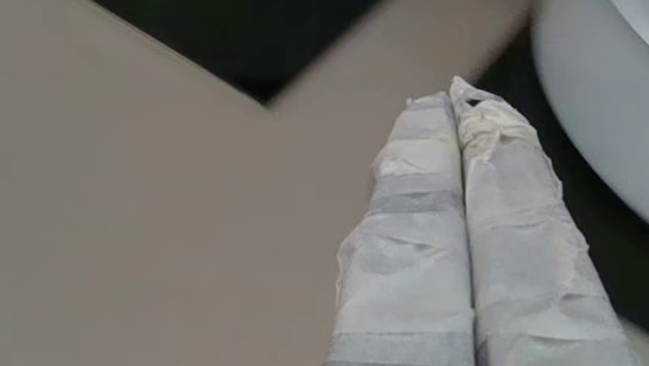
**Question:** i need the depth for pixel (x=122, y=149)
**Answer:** 40.7 centimetres

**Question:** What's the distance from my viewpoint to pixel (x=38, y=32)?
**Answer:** 44.9 centimetres

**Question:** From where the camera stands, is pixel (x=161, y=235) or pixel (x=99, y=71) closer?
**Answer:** pixel (x=161, y=235)

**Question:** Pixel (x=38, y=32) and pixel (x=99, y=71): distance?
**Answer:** 4.6 centimetres

